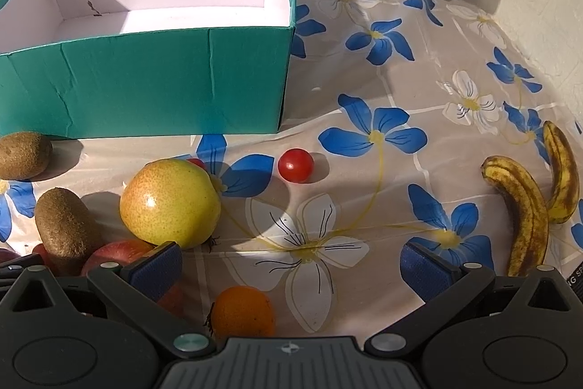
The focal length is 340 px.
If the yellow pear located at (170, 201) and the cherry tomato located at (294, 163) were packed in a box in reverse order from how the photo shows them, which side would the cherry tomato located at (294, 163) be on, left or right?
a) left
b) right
a)

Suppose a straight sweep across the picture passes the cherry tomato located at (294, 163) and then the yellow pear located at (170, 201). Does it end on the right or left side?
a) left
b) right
a)

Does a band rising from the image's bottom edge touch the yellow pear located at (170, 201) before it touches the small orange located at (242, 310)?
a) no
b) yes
a)

